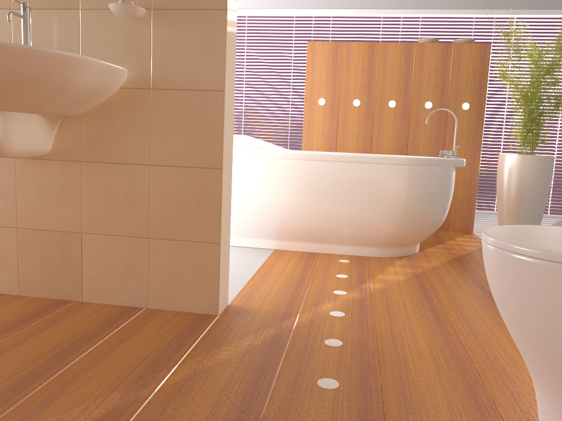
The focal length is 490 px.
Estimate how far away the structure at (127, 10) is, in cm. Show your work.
Endpoints: (111, 3), (138, 18)
Real size ≈ 10.4 cm
Apparent size = √((138 - 111)² + (18 - 3)²) = 31 px
Distance = focal length · real size / apparent size = 490 · 10.4 / 31 = 164.4 cm
